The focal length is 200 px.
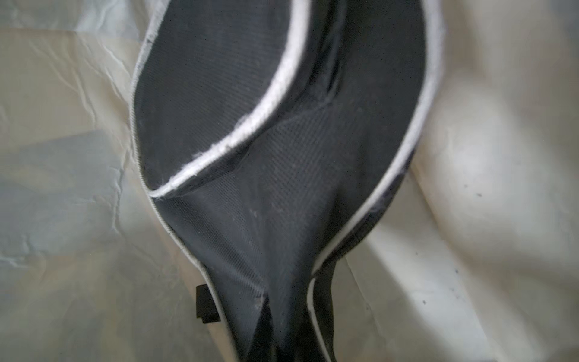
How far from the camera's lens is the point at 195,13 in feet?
0.23

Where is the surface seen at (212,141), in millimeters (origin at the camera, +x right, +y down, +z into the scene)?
(-22, -12, 65)

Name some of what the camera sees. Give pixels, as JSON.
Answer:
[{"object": "black paddle cover", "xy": [282, 150]}]

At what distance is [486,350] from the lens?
15.2 cm

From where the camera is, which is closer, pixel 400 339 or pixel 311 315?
pixel 311 315

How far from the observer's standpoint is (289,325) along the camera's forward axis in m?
0.07

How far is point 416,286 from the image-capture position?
0.16 metres

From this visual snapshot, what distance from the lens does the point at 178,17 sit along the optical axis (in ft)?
0.26

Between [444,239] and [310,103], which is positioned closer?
[310,103]

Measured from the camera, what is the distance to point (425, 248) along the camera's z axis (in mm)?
156

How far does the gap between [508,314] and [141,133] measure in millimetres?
268

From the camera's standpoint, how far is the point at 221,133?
62 mm

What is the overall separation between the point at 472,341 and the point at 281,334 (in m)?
0.18

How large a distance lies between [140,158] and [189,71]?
68mm

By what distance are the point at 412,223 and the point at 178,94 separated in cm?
17.2

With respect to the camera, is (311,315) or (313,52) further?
(311,315)

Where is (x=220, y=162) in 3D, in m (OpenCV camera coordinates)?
(-0.020, -0.006, 0.066)

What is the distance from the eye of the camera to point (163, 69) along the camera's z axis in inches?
3.52
